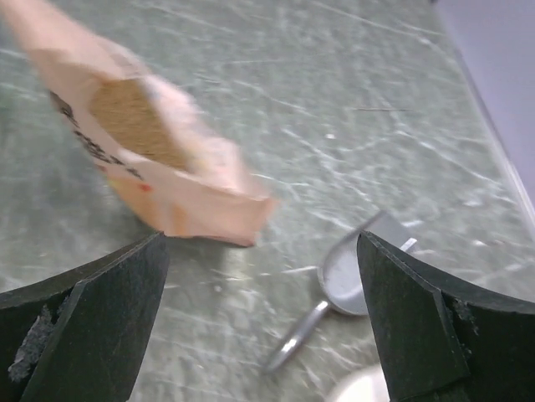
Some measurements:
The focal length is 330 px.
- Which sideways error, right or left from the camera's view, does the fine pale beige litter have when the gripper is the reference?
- left
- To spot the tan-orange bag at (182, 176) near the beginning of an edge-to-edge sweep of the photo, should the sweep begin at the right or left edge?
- left
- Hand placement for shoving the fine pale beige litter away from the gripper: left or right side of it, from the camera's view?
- right
